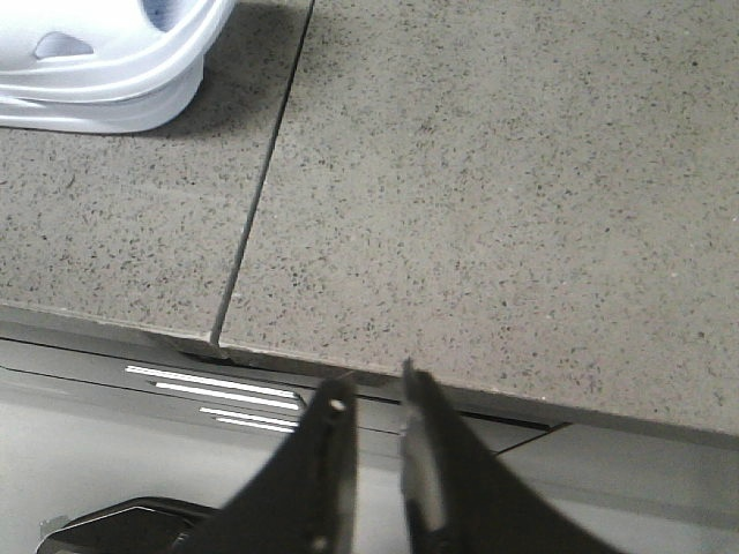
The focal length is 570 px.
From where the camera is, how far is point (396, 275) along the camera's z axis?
292mm

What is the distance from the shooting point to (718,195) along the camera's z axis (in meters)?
0.307

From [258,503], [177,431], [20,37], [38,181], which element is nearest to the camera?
[258,503]

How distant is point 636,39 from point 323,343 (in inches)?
10.48

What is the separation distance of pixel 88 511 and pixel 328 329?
0.998 metres

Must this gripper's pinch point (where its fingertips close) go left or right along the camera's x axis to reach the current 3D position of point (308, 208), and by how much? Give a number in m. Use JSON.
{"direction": "left", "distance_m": 0.034}

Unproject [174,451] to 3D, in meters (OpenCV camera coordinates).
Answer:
(-0.360, 0.355, 1.080)

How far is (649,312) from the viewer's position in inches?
11.10

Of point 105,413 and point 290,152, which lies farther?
point 105,413

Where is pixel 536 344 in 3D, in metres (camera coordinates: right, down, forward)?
(0.083, 0.039, 0.276)

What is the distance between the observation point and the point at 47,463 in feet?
3.533

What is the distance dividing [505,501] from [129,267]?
0.872 feet

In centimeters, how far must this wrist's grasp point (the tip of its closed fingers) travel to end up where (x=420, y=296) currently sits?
17.3

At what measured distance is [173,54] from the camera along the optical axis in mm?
264

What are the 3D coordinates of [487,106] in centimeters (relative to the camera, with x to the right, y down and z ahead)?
(7.1, -9.1, 33.2)

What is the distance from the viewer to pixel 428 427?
3.52 inches

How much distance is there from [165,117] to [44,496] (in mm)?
1019

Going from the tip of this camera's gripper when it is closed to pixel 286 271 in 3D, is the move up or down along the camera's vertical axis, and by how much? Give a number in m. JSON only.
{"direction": "up", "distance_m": 0.028}

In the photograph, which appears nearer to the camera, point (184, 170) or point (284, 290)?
point (284, 290)

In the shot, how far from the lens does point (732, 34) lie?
352 millimetres

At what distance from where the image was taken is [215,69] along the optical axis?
34.5 centimetres

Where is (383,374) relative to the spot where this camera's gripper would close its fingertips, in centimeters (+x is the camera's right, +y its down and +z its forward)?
(0.6, 2.2, 15.7)

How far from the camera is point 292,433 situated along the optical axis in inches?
3.54

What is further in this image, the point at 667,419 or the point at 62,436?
the point at 62,436

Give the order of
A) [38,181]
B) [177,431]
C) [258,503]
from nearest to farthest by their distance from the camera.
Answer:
[258,503], [38,181], [177,431]

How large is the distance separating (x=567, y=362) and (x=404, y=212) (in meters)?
0.111

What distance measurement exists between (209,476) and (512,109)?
95.2 centimetres
